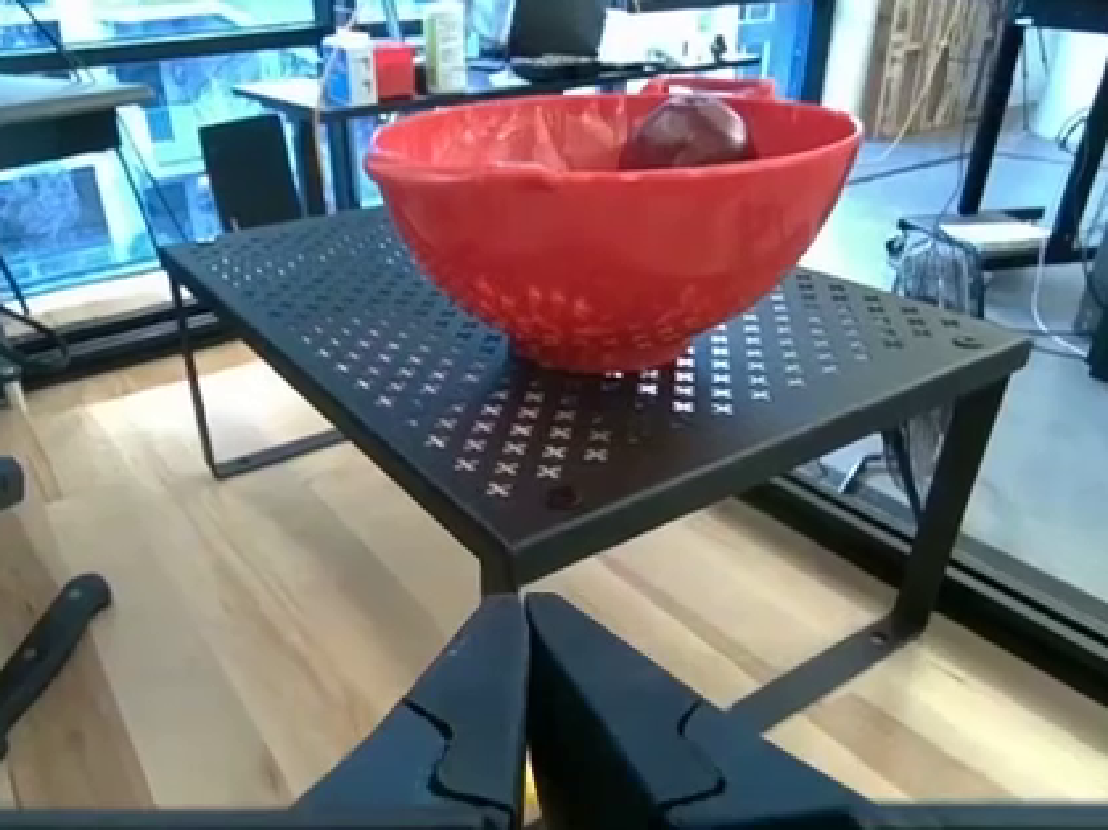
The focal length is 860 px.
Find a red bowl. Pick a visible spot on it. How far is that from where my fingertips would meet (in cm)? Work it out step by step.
Where the fingertips would meet: at (537, 623), depth ~ 10.9 cm
Red bowl: at (604, 260), depth ~ 22.4 cm
Forward = object depth - fingertip depth = 22.4 - 10.9 = 11.5 cm
Right of the fingertips ~ 2.9 cm
Down from the fingertips ~ -7.5 cm
Total distance = sqrt(forward**2 + right**2 + down**2) = sqrt(11.5**2 + 2.9**2 + (-7.5)**2) = 14.0 cm
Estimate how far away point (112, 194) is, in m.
3.339
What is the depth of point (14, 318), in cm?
66.1
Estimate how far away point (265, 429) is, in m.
0.556
